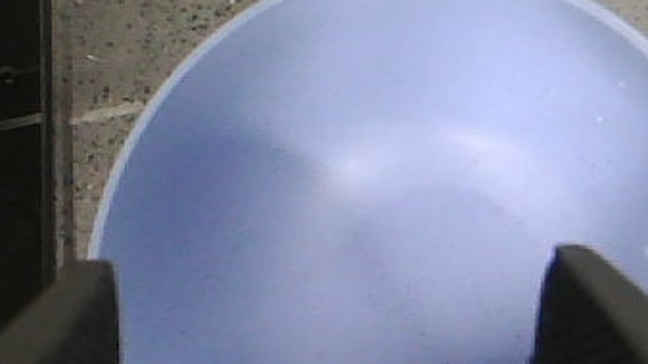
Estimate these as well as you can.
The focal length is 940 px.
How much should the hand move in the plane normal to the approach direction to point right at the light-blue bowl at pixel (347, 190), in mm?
right 5 millimetres and down 63 millimetres
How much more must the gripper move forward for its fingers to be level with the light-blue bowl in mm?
151 millimetres
